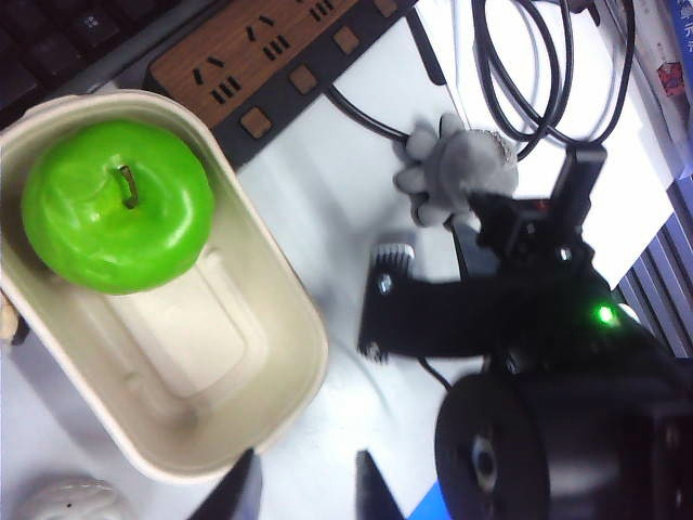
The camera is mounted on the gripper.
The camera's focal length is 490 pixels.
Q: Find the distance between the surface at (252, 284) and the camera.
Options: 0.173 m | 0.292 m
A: 0.292 m
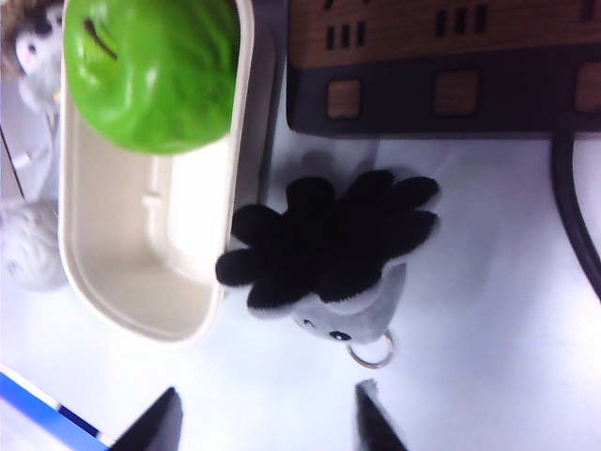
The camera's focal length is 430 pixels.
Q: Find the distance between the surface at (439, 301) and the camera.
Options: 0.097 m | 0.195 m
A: 0.195 m
